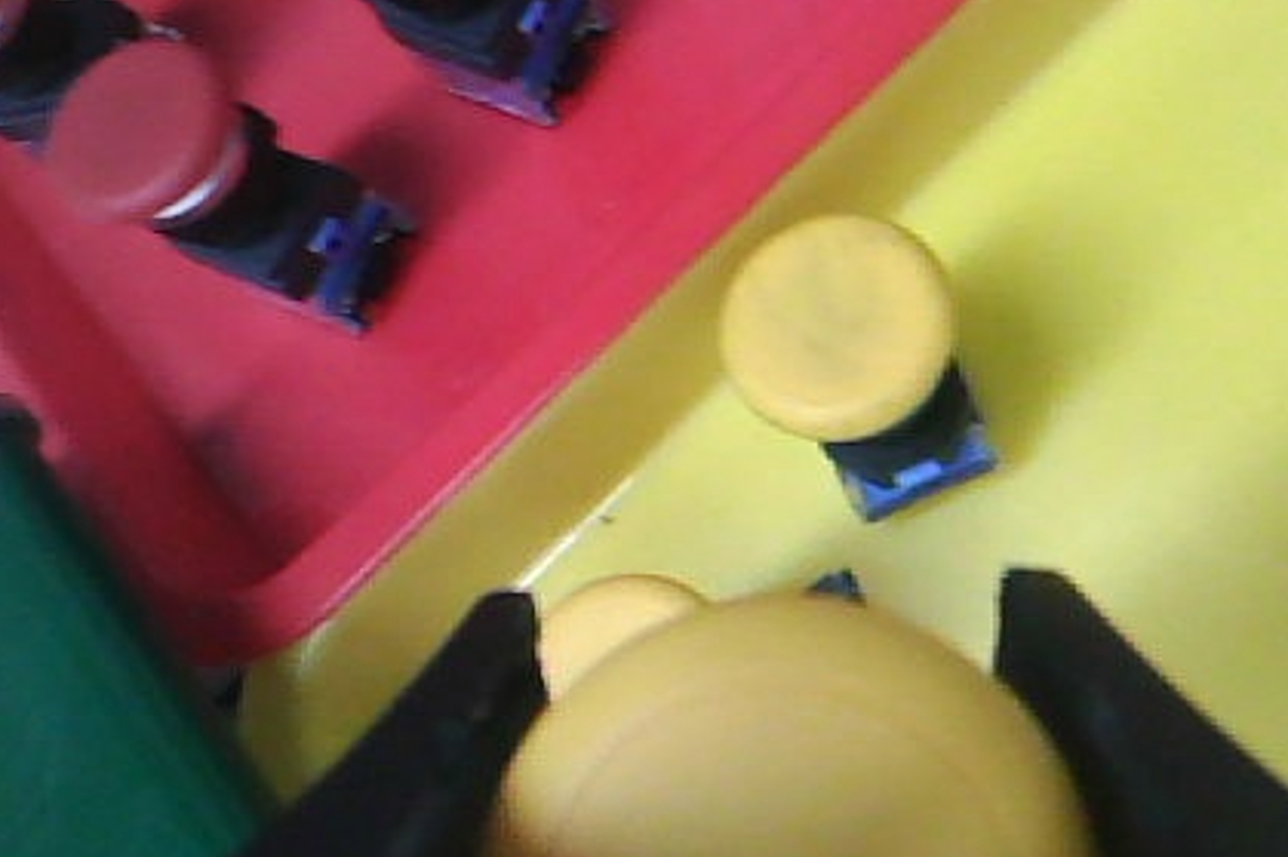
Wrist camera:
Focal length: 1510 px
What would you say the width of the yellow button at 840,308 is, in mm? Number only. 38
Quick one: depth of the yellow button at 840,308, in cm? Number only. 24.1
